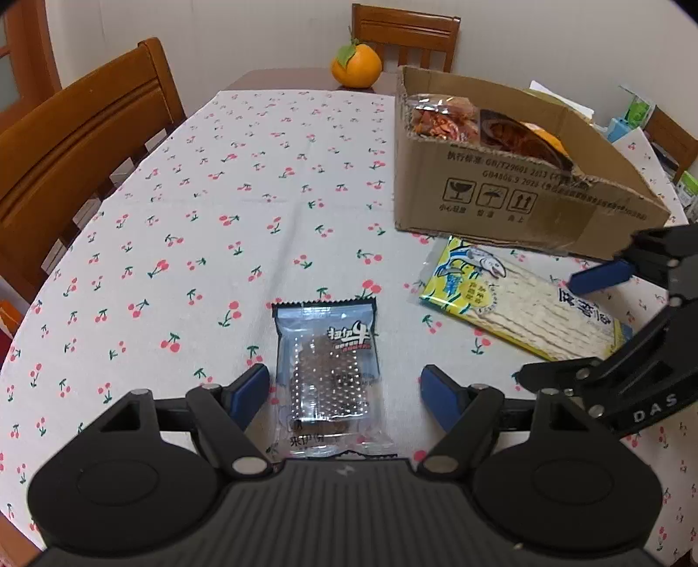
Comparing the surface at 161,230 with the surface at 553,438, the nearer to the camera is the surface at 553,438.
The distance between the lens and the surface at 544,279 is 0.206 metres.
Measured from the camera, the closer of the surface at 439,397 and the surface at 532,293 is the surface at 439,397.
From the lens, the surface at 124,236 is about 0.229 metres away.
